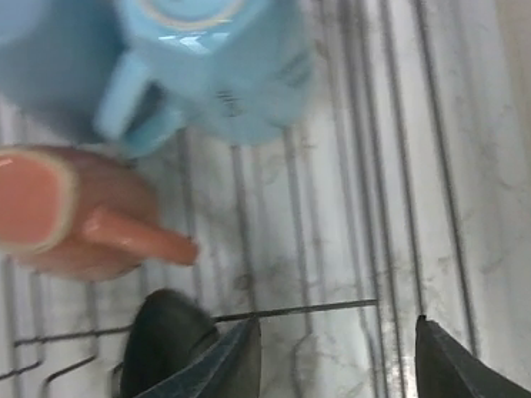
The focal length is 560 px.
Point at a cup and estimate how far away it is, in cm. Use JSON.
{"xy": [66, 210], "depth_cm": 22.6}
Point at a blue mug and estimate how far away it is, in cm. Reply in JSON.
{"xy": [209, 4], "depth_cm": 20.7}
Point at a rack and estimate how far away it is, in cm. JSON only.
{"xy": [304, 221], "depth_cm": 34.0}
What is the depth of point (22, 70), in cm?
23.0
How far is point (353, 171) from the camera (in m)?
0.342
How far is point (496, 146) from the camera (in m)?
0.346
